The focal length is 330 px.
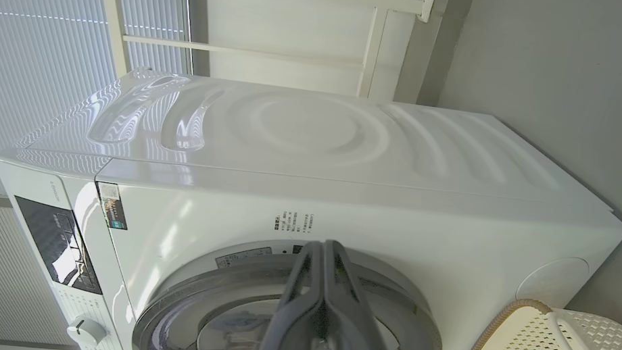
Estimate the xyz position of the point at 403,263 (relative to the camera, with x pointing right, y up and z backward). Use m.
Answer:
(0.128, -0.123, -0.449)

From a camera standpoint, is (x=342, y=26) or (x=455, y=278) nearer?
(x=455, y=278)

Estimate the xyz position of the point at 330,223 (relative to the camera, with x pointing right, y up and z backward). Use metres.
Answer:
(0.023, -0.062, -0.415)

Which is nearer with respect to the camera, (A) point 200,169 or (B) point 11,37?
(A) point 200,169

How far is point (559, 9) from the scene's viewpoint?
67.5cm

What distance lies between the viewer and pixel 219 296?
16.76 inches

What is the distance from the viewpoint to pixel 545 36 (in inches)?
27.75

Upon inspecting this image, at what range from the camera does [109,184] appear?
0.38 meters

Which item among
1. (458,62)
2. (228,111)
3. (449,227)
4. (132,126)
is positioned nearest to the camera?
(449,227)

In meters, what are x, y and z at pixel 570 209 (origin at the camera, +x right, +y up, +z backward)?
(0.365, -0.047, -0.456)

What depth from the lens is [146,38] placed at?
1188 millimetres

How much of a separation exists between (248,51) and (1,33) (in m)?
0.91

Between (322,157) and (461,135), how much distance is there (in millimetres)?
331

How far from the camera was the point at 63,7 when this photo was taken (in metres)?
1.23

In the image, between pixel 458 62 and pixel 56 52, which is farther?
pixel 56 52

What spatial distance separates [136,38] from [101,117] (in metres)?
0.79

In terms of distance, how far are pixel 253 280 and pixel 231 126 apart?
0.27m

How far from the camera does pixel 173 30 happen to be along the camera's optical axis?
1.25m

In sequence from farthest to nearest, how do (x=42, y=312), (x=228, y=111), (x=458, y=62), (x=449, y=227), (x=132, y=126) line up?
1. (x=42, y=312)
2. (x=458, y=62)
3. (x=228, y=111)
4. (x=132, y=126)
5. (x=449, y=227)

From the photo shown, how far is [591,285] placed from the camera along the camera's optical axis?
49.1cm

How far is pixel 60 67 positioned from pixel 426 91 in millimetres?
1353

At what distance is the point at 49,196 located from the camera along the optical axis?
386mm

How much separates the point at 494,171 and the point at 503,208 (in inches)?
4.56
